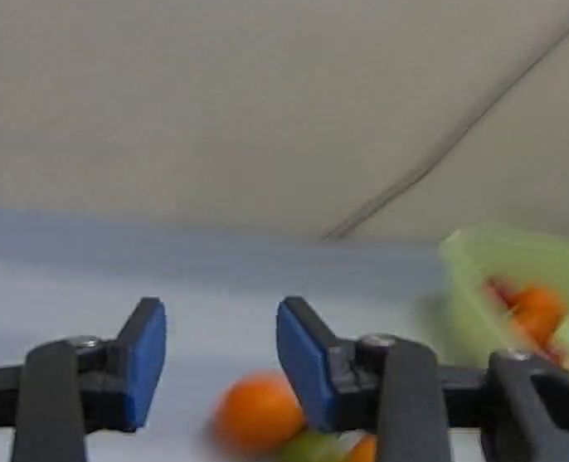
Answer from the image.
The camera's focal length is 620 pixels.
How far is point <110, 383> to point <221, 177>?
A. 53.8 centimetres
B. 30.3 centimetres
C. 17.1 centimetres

B

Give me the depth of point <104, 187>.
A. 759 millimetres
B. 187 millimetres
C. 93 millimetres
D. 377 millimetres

D

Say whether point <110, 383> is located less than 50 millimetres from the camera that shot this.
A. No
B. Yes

A

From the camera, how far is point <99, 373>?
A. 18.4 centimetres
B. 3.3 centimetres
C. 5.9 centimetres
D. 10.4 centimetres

D

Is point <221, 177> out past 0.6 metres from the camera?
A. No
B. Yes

A

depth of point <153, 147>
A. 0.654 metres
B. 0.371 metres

B

